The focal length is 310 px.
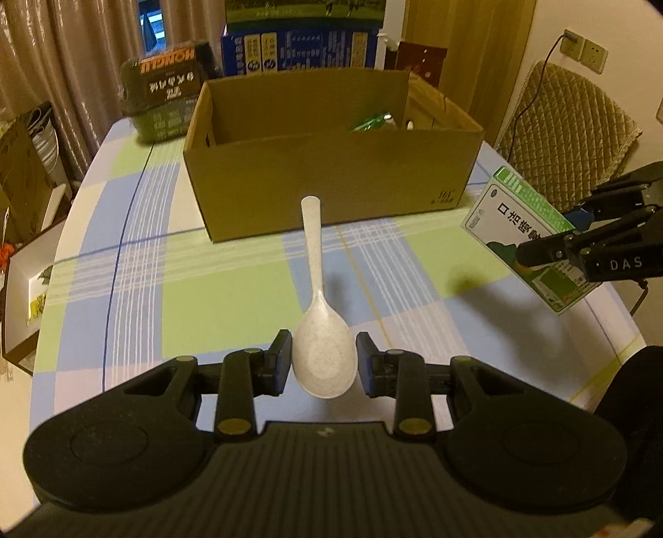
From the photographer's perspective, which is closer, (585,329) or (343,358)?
(343,358)

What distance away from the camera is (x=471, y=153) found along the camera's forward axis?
331 mm

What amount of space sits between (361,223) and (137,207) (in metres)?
0.33

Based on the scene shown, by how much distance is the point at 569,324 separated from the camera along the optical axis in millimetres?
291

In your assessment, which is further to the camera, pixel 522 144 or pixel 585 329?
pixel 522 144

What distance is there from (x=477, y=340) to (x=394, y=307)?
0.10m

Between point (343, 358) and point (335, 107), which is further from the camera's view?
point (335, 107)

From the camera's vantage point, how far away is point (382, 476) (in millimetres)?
46

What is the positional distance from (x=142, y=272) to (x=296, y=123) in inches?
12.95

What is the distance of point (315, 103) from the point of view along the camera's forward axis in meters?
0.45

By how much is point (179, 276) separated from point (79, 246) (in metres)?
0.19

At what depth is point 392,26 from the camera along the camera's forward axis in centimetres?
64.5

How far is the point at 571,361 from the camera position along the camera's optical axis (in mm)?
260

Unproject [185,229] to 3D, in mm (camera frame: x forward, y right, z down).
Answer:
(367, -179, -44)

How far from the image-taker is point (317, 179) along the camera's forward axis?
317mm

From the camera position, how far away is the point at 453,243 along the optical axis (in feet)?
1.21

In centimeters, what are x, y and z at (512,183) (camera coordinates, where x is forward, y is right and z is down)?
(18.5, 13.2, -5.7)

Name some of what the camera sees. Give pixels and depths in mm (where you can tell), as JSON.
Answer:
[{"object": "checked tablecloth", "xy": [228, 298], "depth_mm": 309}, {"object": "blue milk carton", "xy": [303, 50], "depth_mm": 443}, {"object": "white speckled spoon", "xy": [317, 290]}, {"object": "quilted chair", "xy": [568, 137], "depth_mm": 642}, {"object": "open cardboard box", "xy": [332, 182], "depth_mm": 325}, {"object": "dark green carton", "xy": [166, 99], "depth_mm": 428}]
